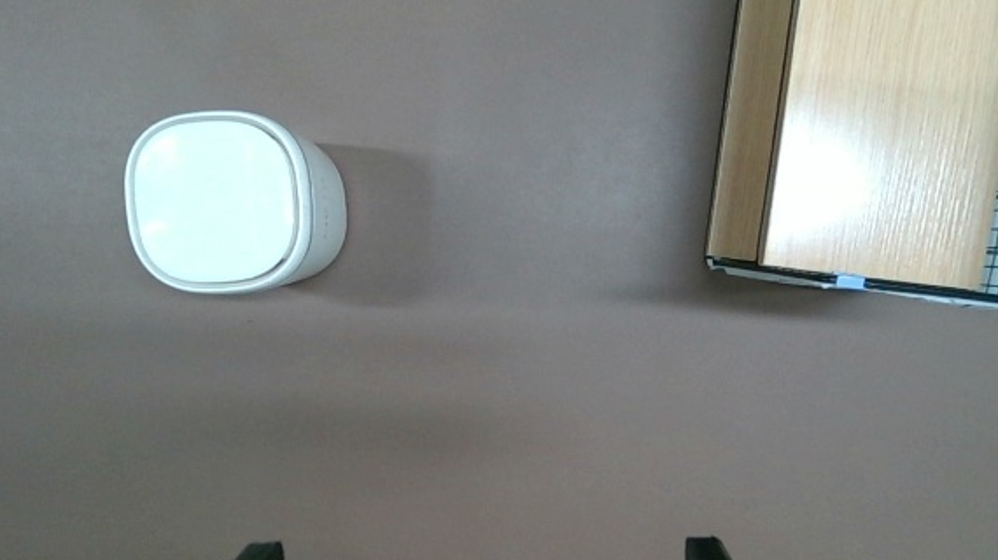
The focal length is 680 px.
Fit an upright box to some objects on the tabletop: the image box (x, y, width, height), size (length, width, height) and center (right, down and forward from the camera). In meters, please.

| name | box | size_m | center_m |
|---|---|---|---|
| white plastic container | [124, 110, 223, 184] | [0.133, 0.128, 0.132] | [-0.197, -0.061, 0.561] |

